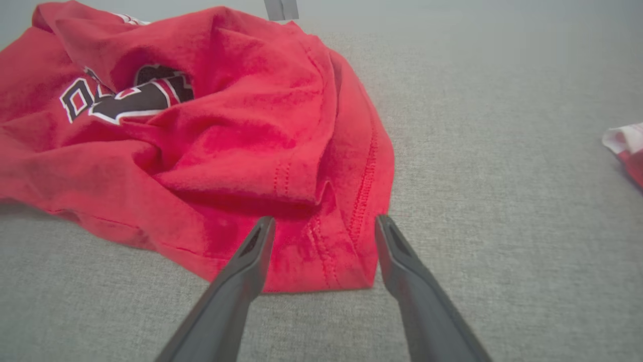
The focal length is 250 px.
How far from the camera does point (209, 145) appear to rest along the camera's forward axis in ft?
0.458

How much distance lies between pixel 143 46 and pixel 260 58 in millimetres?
80

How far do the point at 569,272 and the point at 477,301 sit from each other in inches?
1.79

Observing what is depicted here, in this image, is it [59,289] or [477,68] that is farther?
[477,68]

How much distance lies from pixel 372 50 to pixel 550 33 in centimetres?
18.4

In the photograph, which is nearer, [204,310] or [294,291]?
[204,310]

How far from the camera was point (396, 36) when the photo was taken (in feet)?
0.814

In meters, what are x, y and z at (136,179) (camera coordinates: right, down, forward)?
(-0.084, -0.010, 0.112)

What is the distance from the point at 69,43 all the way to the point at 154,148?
84mm

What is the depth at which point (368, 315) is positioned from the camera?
0.356 ft

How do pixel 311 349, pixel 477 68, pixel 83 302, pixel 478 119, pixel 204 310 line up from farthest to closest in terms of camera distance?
1. pixel 477 68
2. pixel 478 119
3. pixel 83 302
4. pixel 311 349
5. pixel 204 310

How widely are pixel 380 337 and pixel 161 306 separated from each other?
0.107 metres

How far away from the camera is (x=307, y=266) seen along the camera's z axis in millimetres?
113

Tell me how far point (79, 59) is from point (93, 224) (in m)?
0.103

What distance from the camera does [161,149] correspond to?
0.138 metres

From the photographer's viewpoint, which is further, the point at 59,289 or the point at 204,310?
the point at 59,289

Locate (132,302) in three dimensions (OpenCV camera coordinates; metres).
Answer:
(-0.097, 0.053, 0.126)

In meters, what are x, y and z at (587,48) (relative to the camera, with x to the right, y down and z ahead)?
(0.247, -0.141, 0.210)

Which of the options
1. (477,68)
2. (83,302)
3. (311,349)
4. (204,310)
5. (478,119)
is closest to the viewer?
(204,310)

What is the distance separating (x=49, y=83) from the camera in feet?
0.581

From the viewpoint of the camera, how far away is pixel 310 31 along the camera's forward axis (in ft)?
0.903

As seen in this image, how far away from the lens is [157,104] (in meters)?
0.149

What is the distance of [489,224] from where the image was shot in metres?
0.122
